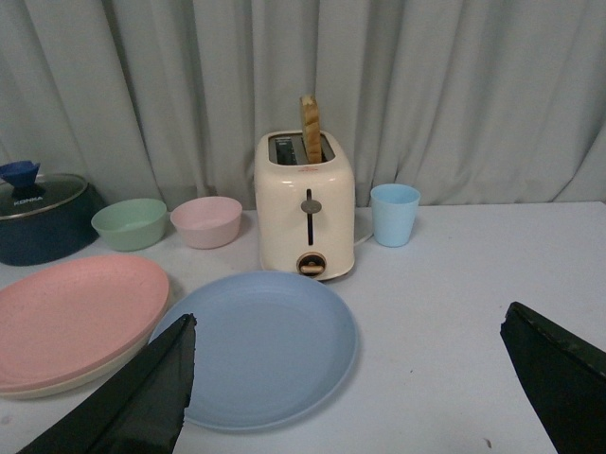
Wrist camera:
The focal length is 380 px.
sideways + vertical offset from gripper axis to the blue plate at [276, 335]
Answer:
1.6 in to the left, 10.4 in down.
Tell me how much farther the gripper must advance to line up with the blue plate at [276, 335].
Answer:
9.9 in.
